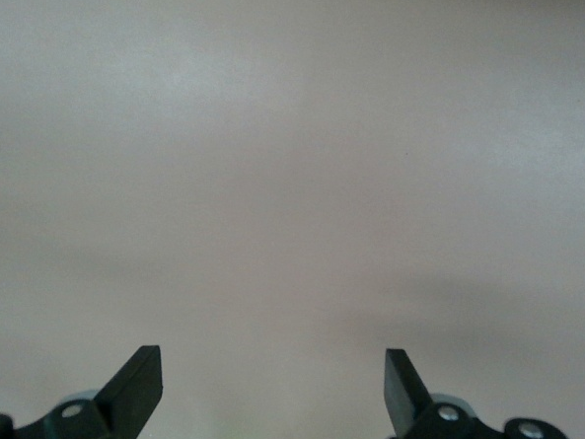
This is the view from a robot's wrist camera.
Pixel (262,211) sits deeper in the scene than pixel (465,435), by 48.0 centimetres.
Along the camera's viewing axis, pixel (95,416) is 10.9 centimetres out.
Pixel (425,359) has a depth from the camera of 59.2 centimetres.
As for pixel (463,272) and pixel (414,386), the farther away is pixel (463,272).
